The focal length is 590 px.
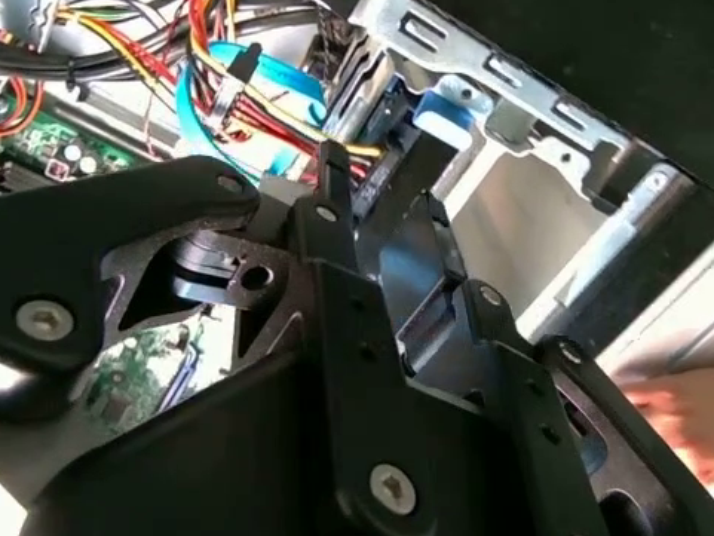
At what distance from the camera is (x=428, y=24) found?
139 mm

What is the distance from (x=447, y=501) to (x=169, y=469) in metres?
0.035

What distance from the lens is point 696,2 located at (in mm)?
134

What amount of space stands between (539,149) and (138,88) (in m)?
0.224

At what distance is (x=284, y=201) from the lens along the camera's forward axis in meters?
0.119

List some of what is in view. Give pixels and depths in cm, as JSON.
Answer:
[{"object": "blue carrier", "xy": [440, 131], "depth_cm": 16.2}]

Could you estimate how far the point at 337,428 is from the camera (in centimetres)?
6.9

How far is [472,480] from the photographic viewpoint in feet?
0.267

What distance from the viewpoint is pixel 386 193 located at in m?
0.179

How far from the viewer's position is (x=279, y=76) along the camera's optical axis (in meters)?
0.198

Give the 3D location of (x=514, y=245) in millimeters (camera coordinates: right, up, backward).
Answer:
(69, 10, -260)

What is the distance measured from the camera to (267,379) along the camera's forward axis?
0.262ft

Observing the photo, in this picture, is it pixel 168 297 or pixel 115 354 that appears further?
pixel 115 354

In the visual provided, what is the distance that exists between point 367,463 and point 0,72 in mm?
241

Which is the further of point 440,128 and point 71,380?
point 440,128

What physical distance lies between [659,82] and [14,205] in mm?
143

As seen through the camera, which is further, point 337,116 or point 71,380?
point 337,116

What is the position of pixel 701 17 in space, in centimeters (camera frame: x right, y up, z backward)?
(8.1, 5.9, -13.6)
